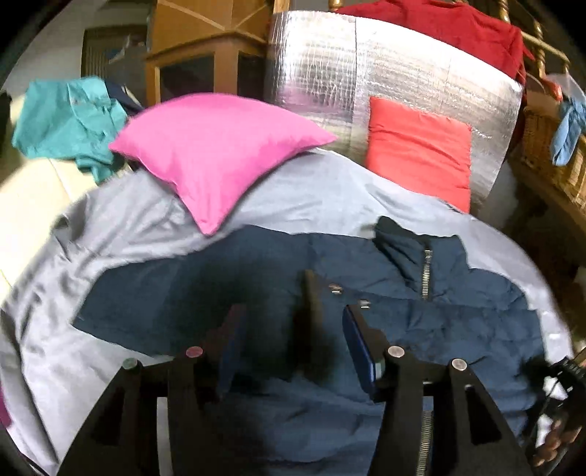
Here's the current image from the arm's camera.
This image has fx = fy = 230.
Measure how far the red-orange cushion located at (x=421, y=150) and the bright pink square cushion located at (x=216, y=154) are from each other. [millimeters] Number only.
615
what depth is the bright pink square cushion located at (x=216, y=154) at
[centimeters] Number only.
31.5
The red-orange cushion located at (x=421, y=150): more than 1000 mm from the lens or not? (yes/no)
No.
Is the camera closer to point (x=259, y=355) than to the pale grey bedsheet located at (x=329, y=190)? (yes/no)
Yes.
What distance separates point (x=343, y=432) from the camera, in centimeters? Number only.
15.0
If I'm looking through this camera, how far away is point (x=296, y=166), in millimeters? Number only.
456
